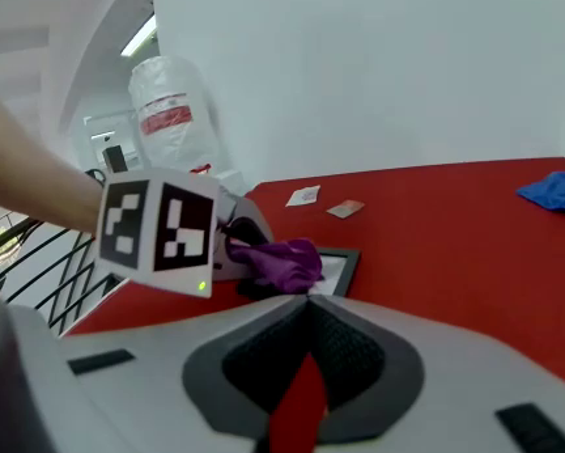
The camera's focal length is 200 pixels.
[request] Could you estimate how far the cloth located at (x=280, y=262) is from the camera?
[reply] Close to 22.6 centimeters.
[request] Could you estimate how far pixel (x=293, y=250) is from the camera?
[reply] Close to 24.1 centimeters.
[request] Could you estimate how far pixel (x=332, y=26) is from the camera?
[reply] Close to 41.2 centimeters.
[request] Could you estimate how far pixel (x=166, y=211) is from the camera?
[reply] Close to 11.2 centimeters.
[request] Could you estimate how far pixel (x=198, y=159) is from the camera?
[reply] Close to 66.1 centimeters.
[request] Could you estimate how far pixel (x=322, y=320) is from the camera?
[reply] Close to 9.5 centimeters.
